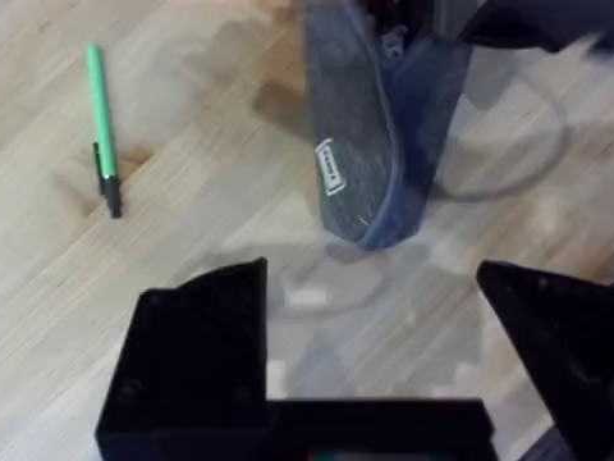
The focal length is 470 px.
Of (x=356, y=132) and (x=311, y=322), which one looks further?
(x=311, y=322)

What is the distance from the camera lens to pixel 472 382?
1.183ft

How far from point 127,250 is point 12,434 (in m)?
0.165

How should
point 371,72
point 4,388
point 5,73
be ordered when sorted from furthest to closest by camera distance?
1. point 5,73
2. point 4,388
3. point 371,72

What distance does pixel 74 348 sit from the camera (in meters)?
0.348

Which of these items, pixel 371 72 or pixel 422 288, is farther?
pixel 422 288

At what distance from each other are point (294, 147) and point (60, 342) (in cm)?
23.9

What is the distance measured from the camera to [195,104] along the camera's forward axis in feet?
1.228

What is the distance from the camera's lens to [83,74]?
37.3cm

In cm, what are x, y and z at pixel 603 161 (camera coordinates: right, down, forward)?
(23.1, -5.3, 38.5)

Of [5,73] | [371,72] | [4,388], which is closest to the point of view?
[371,72]

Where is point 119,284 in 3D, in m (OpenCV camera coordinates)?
(-0.147, 0.043, 0.356)

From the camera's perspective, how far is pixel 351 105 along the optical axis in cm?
30.7

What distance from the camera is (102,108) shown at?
365 mm

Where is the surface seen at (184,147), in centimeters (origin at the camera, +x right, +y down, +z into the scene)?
(-9.9, -6.7, 37.0)

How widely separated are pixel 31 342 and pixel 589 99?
0.480 metres

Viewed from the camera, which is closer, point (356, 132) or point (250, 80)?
point (356, 132)

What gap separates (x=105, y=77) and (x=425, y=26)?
25.1 centimetres

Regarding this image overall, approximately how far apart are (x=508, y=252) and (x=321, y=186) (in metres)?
0.153

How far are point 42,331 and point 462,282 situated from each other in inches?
12.93

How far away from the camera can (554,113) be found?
38.8 centimetres

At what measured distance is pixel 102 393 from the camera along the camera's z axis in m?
0.346

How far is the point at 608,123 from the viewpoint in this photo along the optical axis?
0.389 meters
